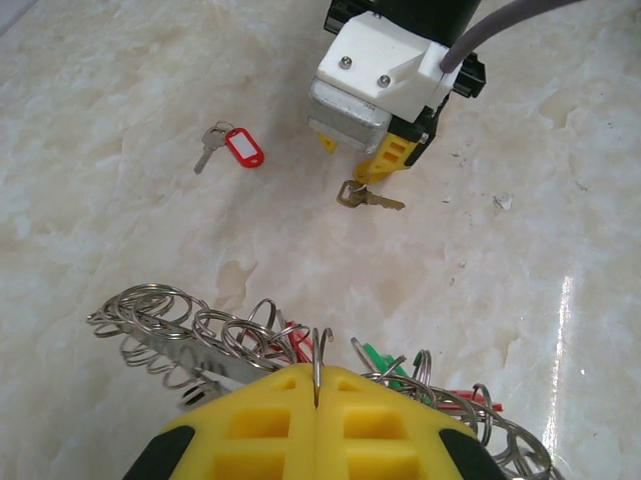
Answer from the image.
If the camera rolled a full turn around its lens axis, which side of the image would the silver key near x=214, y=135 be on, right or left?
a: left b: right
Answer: a: left
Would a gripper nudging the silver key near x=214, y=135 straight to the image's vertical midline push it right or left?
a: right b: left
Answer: a: right
